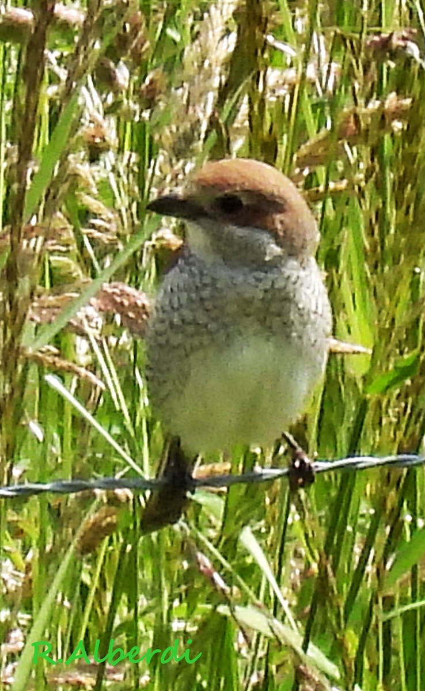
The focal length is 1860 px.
* **camera range to the bird seen at (234,318) (centimeters):** 48.1
* **the bird seen at (234,318) breadth (centimeters):** 4.6
